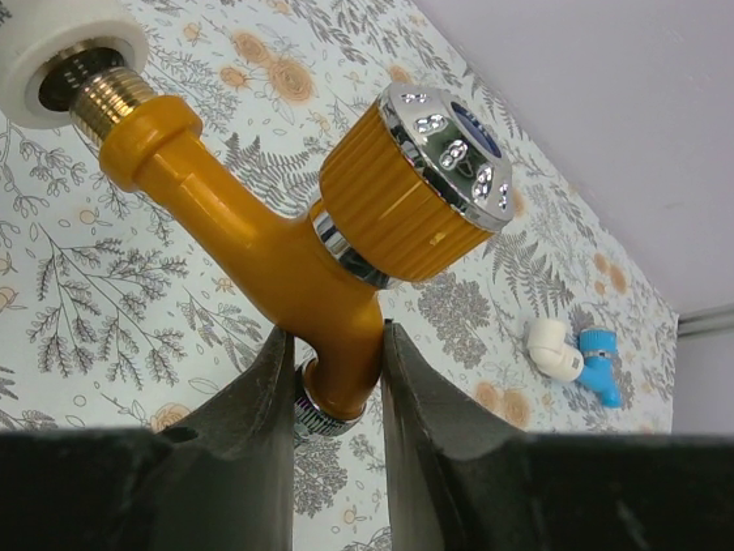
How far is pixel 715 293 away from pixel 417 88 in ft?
2.627

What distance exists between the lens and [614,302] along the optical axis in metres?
0.668

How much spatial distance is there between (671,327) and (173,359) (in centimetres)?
71.1

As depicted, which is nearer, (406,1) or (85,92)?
(85,92)

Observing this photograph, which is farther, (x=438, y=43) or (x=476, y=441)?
(x=438, y=43)

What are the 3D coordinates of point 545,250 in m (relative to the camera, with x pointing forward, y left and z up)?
(0.603, -0.208, 0.030)

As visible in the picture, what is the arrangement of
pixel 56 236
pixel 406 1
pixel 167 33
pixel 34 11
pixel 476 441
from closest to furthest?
pixel 476 441 → pixel 34 11 → pixel 56 236 → pixel 167 33 → pixel 406 1

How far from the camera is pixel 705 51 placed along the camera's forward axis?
0.528 meters

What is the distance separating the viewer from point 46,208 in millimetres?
295

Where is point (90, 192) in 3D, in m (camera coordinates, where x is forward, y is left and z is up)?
(0.313, 0.173, 0.052)

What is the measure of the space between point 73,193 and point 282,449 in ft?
0.924

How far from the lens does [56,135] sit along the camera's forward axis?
31.0cm

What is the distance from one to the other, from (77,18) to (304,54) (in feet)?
1.265

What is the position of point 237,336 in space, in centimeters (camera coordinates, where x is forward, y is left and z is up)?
(34.4, 8.8, -4.1)

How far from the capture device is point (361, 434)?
0.380 m

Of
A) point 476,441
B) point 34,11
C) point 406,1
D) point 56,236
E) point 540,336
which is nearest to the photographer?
point 476,441

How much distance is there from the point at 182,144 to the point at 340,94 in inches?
14.92

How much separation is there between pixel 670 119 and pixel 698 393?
0.383 meters

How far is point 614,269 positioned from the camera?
69.3cm

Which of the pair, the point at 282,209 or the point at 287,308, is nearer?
the point at 287,308

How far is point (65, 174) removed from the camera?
307mm

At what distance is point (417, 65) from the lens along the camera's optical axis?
21.99 inches

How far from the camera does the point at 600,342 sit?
0.564 meters
